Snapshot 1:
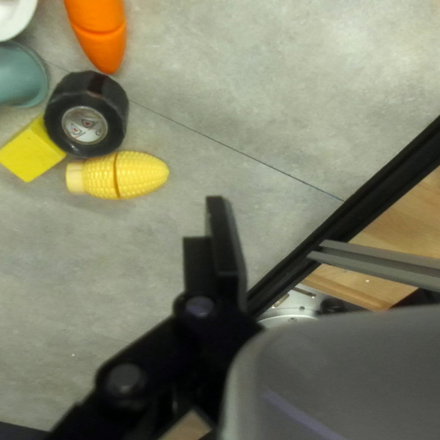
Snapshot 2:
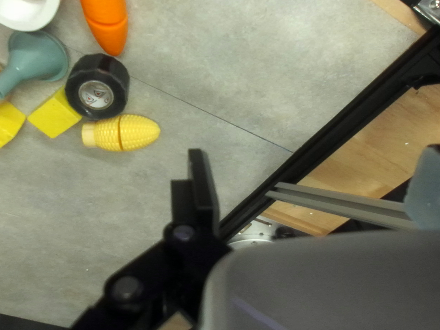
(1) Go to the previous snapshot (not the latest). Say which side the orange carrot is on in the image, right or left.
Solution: Left.
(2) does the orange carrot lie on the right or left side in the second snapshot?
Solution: Left.
